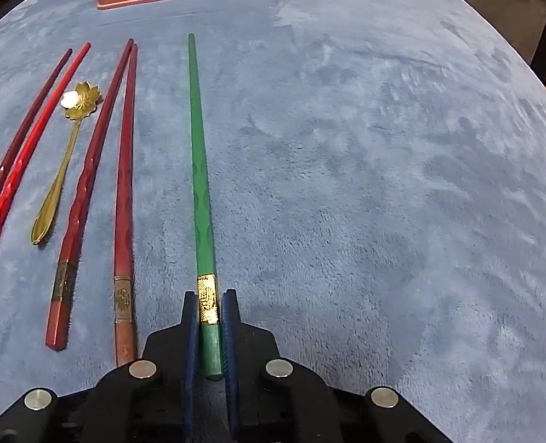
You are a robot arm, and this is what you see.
[request] depth of the point at (32,62)
(Unit: inches) Number only.
[reply] 9.2
[request] What is the distance between the camera and the point at (322,387) (inches)? Number only.
[reply] 2.8
[request] Find the depth of the point at (377,90). (Unit: inches) Number only.
[reply] 7.9
[request] Is the separation between the point at (234,181) and the camera under 4 inches?
[reply] no
